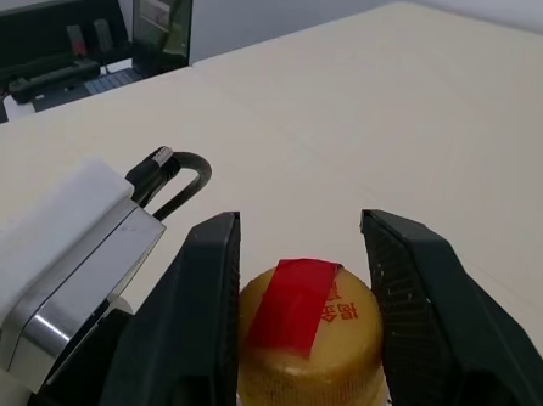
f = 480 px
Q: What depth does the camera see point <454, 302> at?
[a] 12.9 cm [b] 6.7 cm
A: [b]
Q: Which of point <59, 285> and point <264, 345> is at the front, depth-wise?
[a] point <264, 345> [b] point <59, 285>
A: [a]
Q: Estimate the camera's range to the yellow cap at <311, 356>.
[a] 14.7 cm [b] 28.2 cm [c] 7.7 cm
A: [c]
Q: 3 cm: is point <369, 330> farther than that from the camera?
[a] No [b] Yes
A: [b]
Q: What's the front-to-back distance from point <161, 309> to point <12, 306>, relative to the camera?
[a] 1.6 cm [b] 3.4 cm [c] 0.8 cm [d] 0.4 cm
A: [b]
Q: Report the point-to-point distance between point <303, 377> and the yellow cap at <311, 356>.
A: 0.3 cm
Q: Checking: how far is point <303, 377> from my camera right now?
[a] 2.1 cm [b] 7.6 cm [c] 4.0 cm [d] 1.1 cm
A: [b]
